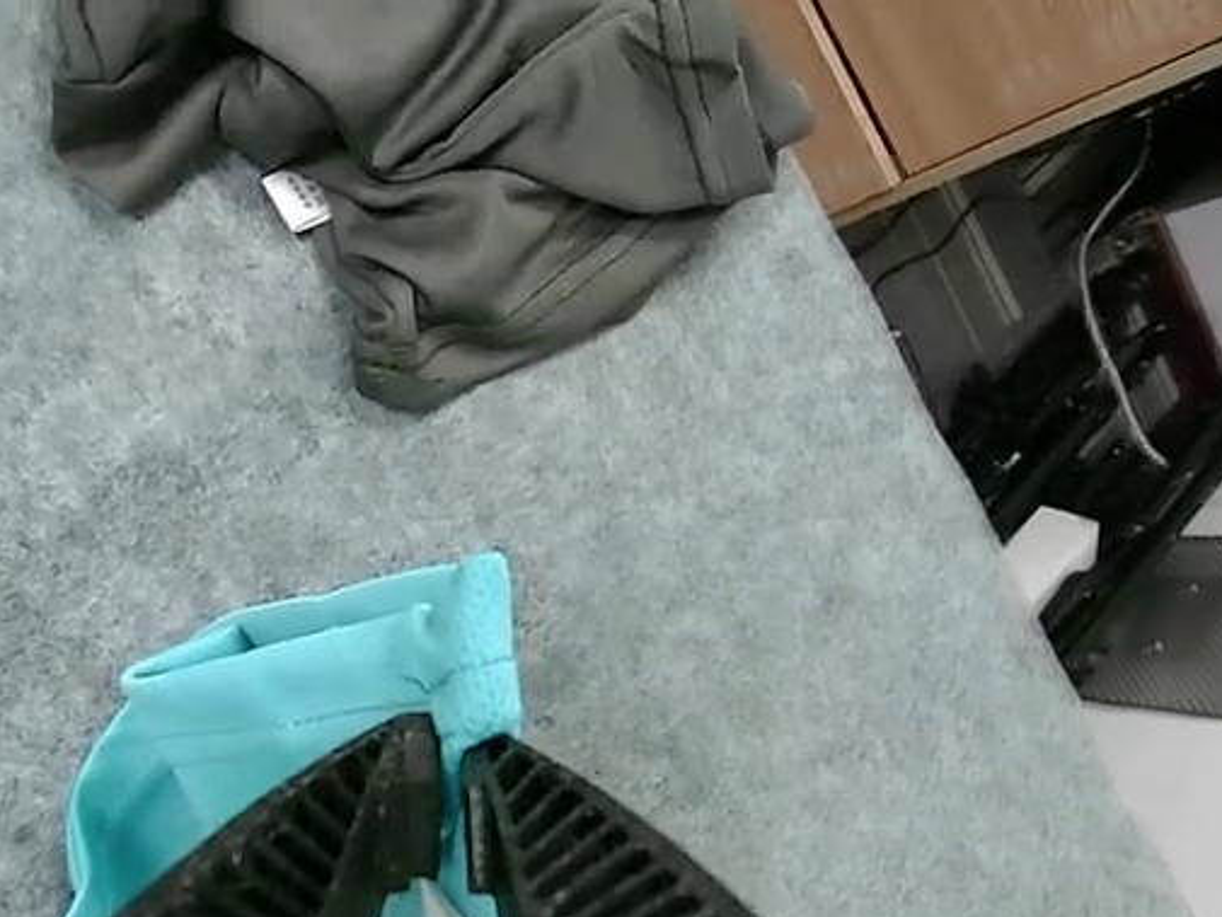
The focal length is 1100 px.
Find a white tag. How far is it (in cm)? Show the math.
Position in the image: (301, 204)
Opposite edges: (282, 170), (316, 226)
Span in the image = √((316 − 282)² + (226 − 170)²) = 66 px
True span ≈ 1.6 cm
Depth = focal length × true span / span in the image = 1100 × 1.6 / 66 = 26.7 cm
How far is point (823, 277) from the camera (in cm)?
36.2
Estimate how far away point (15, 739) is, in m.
0.238
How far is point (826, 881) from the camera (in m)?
0.357
